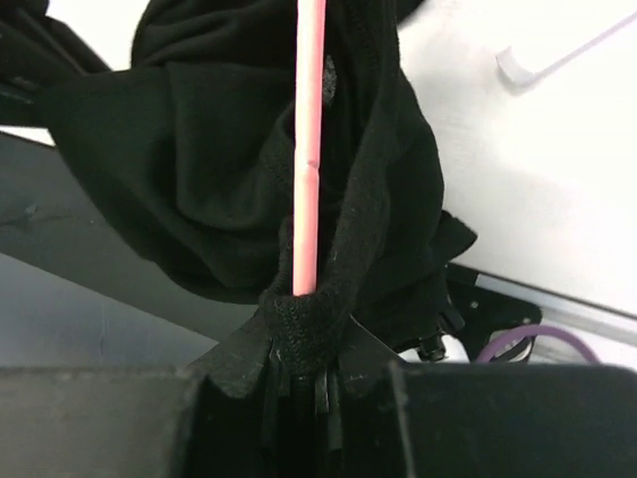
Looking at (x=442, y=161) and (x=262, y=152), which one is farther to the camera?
(x=442, y=161)

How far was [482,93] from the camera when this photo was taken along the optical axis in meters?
0.362

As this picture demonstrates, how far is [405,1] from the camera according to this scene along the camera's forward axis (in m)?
0.360

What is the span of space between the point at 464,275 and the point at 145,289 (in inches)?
12.08

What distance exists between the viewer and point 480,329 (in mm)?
356

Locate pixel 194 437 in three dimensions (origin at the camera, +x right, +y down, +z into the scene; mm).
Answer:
(-9, 14, 31)

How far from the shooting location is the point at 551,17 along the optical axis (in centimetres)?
34.6

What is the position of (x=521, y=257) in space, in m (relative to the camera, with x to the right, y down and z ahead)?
(0.161, 0.015, 0.356)

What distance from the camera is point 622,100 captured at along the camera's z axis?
1.099 ft

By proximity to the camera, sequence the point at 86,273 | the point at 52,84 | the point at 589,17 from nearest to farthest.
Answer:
1. the point at 52,84
2. the point at 589,17
3. the point at 86,273

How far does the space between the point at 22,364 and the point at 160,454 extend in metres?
0.585

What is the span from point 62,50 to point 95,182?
64 millimetres

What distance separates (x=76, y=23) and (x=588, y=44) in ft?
1.635

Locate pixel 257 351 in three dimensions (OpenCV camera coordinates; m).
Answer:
(-0.011, 0.021, 0.083)

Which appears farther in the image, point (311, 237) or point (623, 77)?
point (623, 77)

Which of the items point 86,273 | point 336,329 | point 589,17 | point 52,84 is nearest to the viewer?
point 336,329

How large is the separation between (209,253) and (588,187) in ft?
0.999

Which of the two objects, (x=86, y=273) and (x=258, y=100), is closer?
(x=258, y=100)

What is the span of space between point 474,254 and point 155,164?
27.8cm

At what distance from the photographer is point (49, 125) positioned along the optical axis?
16.5 cm

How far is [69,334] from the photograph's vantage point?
0.478 meters

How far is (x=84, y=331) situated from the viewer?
0.473 m

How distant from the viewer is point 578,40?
32.4 cm
